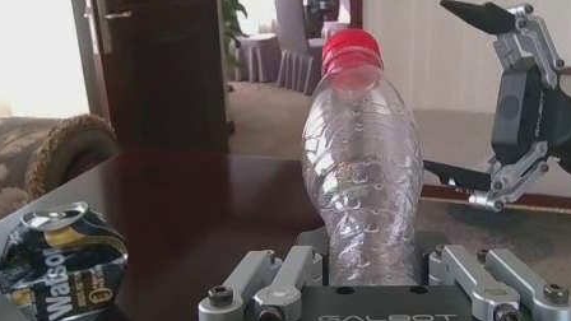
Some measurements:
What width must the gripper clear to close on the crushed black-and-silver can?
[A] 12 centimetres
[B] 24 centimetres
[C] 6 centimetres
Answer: [A] 12 centimetres
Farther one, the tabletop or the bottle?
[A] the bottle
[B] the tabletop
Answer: [B] the tabletop
